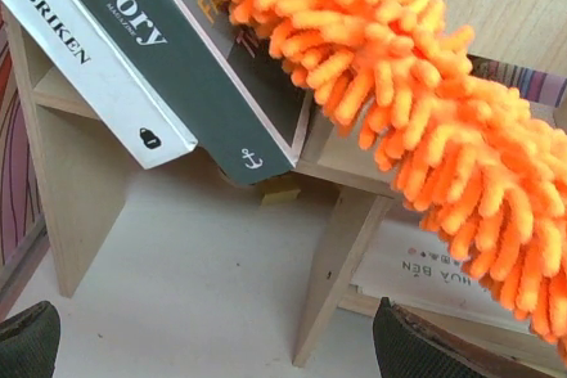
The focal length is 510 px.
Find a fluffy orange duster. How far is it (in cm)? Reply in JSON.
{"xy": [539, 232], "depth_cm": 19.1}
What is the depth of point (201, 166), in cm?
67.8
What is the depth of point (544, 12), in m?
0.34
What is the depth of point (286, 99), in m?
0.28
